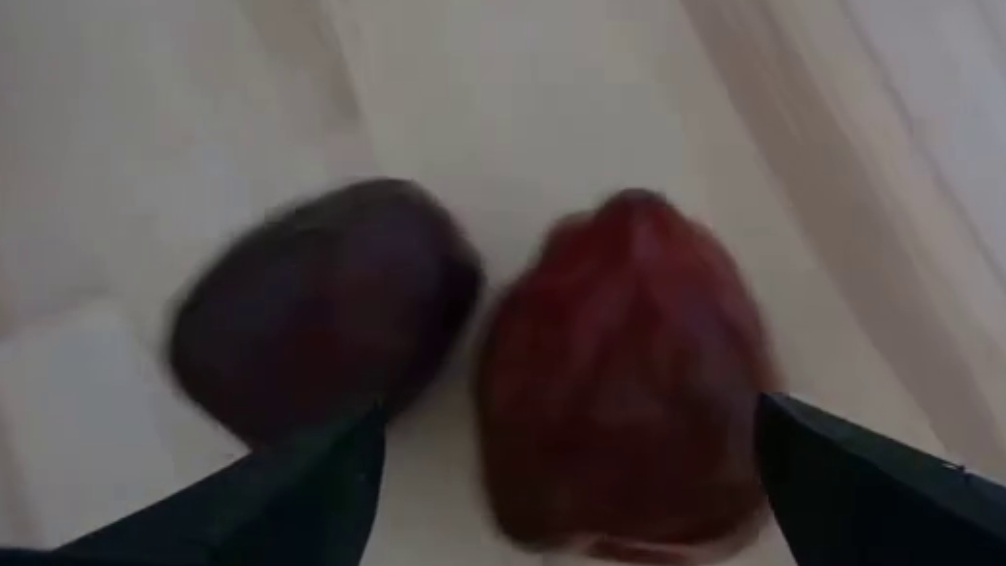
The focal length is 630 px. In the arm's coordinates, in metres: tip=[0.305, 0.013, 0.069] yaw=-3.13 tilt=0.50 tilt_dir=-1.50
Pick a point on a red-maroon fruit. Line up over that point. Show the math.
Red-maroon fruit: pixel (618, 377)
Where the gripper would land: (572, 418)
Gap right in the image ≈ 0.009 m
Gap up in the image ≈ 0.008 m
Image right, in the arm's axes = (cos(yaw), sin(yaw)) = (cos(-3.13), sin(-3.13)) = (-1.000, -0.012)
Image up, in the arm's axes = (-sin(yaw), cos(yaw)) = (0.012, -1.000)
Move = gap right · image right + gap up · image up = 0.009 · (-1.000, -0.012) + 0.008 · (0.012, -1.000) = (-0.009, -0.008) m
Target = tip + move = (0.305, 0.013) + (-0.009, -0.008) = (0.296, 0.005) m
Length of the move = √((-0.009)² + (-0.008)²) = 0.012 m
Lined up before moving (within 0.02 m)? 0.012 < 0.02, so yes
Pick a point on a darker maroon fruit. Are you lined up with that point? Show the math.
Darker maroon fruit: pixel (323, 308)
Where the gripper would land: (572, 418)
Gap right in the image ≈ -0.051 m
Gap up in the image ≈ 0.023 m
Image right, in the arm's axes = (cos(yaw), sin(yaw)) = (cos(-3.13), sin(-3.13)) = (-1.000, -0.012)
Image up, in the arm's axes = (-sin(yaw), cos(yaw)) = (0.012, -1.000)
Move = gap right · image right + gap up · image up = -0.051 · (-1.000, -0.012) + 0.023 · (0.012, -1.000) = (0.051, -0.022) m
Target = tip + move = (0.305, 0.013) + (0.051, -0.022) = (0.356, -0.009) m
Length of the move = √(0.051² + (-0.022)²) = 0.056 m
Lined up (within 0.02 m)? 0.056 ≥ 0.02, so no
